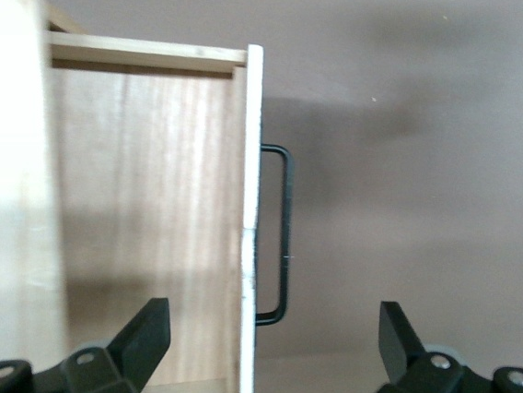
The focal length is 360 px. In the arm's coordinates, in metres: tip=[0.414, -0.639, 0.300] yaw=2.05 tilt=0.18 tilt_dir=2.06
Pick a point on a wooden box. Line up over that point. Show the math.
Wooden box: at (130, 136)
Going straight down, the gripper lands at: (257, 256)
Offset right in the picture ≈ -0.095 m
Offset up in the picture ≈ 0.093 m
Picture right, in the arm's axes = (cos(yaw), sin(yaw)) = (cos(2.05), sin(2.05)) = (-0.461, 0.887)
Picture up, in the arm's axes = (-sin(yaw), cos(yaw)) = (-0.887, -0.461)
Move = offset right * picture right + offset up * picture up = -0.095 * (-0.461, 0.887) + 0.093 * (-0.887, -0.461) = (-0.039, -0.127) m
Target = tip + move = (0.414, -0.639) + (-0.039, -0.127) = (0.375, -0.766) m
Distance to move = sqrt((-0.039)^2 + (-0.127)^2) = 0.133 m
Already lined up (within 0.02 m)? 0.133 >= 0.02, so no
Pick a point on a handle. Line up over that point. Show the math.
Handle: at (264, 318)
Going straight down, the gripper lands at: (257, 256)
Offset right in the picture ≈ 0.011 m
Offset up in the picture ≈ -0.090 m
Picture right, in the arm's axes = (cos(yaw), sin(yaw)) = (cos(2.05), sin(2.05)) = (-0.461, 0.887)
Picture up, in the arm's axes = (-sin(yaw), cos(yaw)) = (-0.887, -0.461)
Move = offset right * picture right + offset up * picture up = 0.011 * (-0.461, 0.887) + (-0.090) * (-0.887, -0.461) = (0.075, 0.051) m
Target = tip + move = (0.414, -0.639) + (0.075, 0.051) = (0.489, -0.588) m
Distance to move = sqrt(0.075^2 + 0.051^2) = 0.091 m
Already lined up (within 0.02 m)? 0.091 >= 0.02, so no
